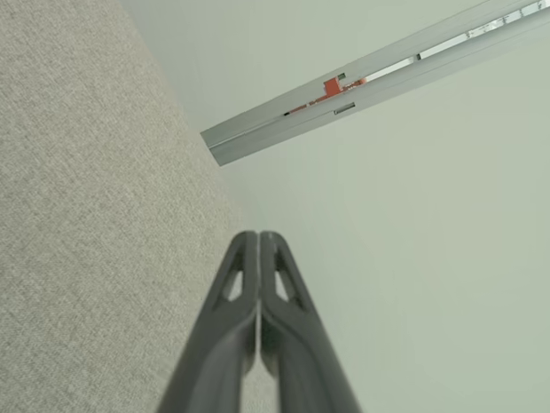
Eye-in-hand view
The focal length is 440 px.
**whats closer to the camera the surface at x=380, y=230 or the surface at x=57, y=246
A) the surface at x=380, y=230
B) the surface at x=57, y=246**
B

**Tell me how far into the scene the surface at x=46, y=390 sits, measured from the camera.
A) 169 mm
B) 95 mm**
A

**In terms of distance to the camera, which is greater: the surface at x=58, y=61 or the surface at x=5, y=212?
A) the surface at x=5, y=212
B) the surface at x=58, y=61**
B

